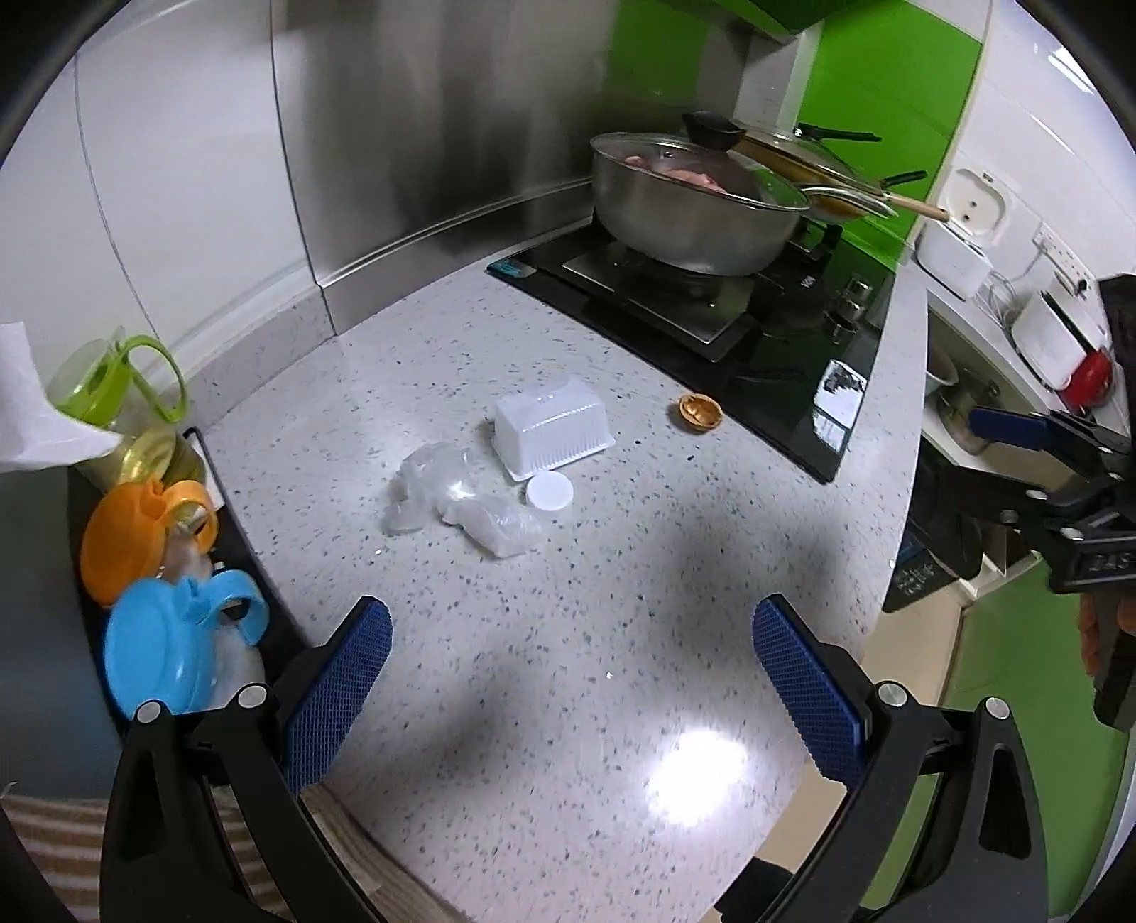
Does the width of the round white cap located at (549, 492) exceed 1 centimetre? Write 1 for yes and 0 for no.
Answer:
1
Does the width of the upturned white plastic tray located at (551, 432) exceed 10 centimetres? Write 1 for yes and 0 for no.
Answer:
0
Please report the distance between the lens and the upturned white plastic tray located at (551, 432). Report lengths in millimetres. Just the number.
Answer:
287
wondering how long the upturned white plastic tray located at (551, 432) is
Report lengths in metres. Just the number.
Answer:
0.08
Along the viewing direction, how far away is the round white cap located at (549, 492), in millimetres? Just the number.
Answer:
291
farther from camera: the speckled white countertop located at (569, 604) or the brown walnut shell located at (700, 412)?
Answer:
brown walnut shell
